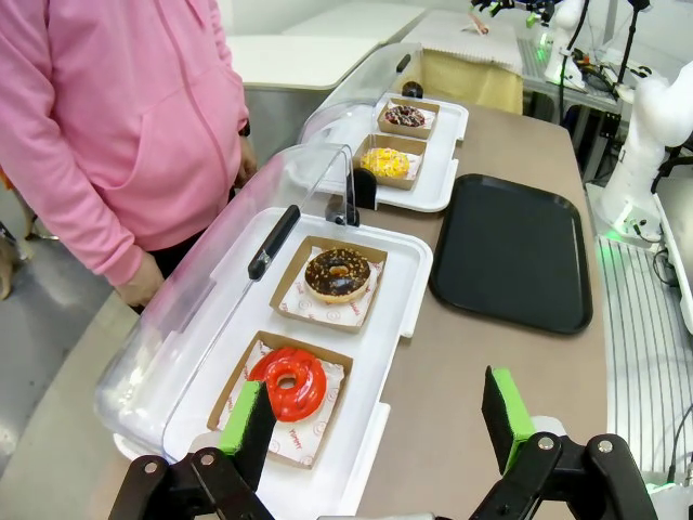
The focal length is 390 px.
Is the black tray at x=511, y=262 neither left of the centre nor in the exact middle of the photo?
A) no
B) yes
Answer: B
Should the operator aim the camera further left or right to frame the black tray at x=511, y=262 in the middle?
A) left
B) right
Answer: B
